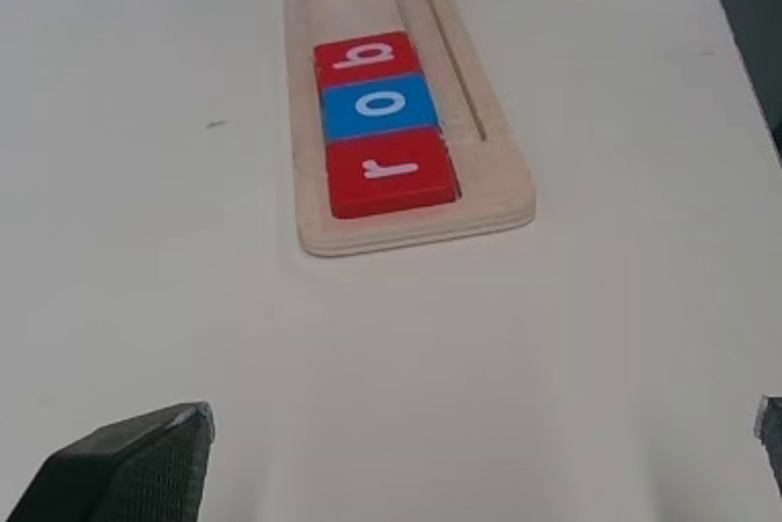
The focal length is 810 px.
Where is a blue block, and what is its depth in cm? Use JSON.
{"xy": [394, 103], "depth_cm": 24.2}
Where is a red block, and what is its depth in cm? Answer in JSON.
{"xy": [400, 170], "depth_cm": 21.9}
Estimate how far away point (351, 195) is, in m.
0.21
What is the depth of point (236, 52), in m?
0.28
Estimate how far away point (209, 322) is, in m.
0.19
